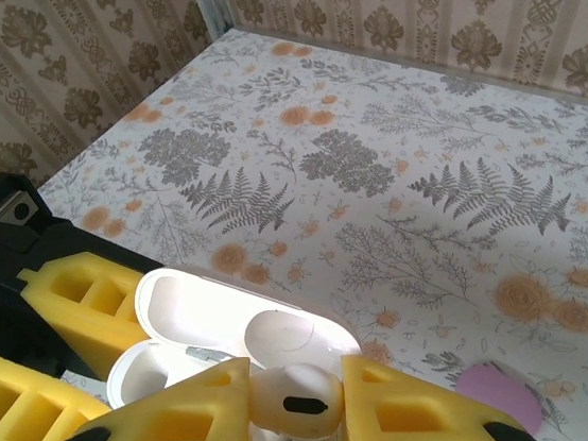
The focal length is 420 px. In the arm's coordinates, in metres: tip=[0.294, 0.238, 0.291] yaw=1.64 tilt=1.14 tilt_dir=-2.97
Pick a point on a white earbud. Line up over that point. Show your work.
White earbud: pixel (292, 396)
Spot straight below the gripper: (294, 378)
Offset right in the picture ≈ 0.002 m
Offset up in the picture ≈ -0.008 m
Picture right, in the arm's axes = (cos(yaw), sin(yaw)) = (cos(1.64), sin(1.64)) = (-0.069, 0.998)
Picture up, in the arm's axes = (-sin(yaw), cos(yaw)) = (-0.998, -0.069)
Move = offset right × picture right + offset up × picture up = 0.002 × (-0.069, 0.998) + (-0.008) × (-0.998, -0.069) = (0.008, 0.003) m
Goal = tip + move = (0.294, 0.238) + (0.008, 0.003) = (0.302, 0.241) m
Length of the move = √(0.008² + 0.003²) = 0.009 m
Lined up before the move (within 0.02 m)? 0.009 < 0.02, so yes
